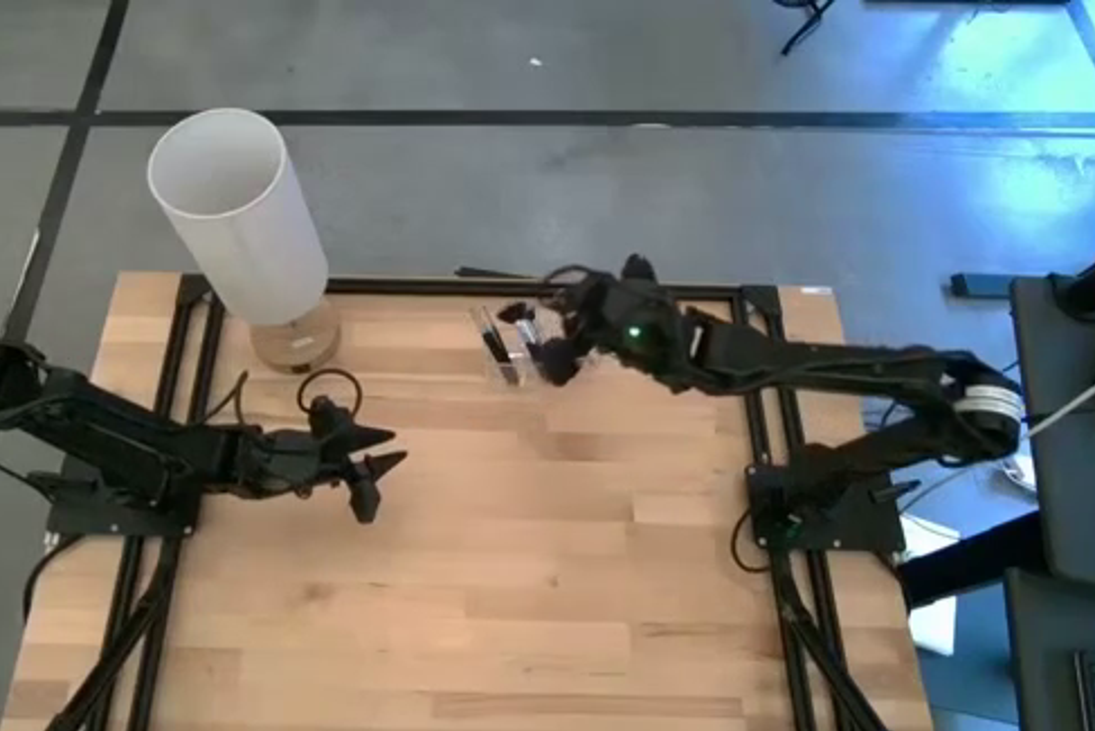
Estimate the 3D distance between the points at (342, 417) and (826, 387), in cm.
53.3
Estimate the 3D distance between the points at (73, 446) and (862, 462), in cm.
90.3
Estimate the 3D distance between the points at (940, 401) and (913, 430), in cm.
10.5
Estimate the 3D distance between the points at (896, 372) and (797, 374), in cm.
8.6
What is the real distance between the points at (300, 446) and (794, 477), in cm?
62.2
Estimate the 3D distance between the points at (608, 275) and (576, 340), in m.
0.098
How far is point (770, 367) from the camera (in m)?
0.732
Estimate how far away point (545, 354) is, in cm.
85.8
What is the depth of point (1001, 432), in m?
0.664
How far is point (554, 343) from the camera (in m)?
0.862
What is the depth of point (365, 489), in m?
0.866
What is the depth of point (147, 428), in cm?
77.4
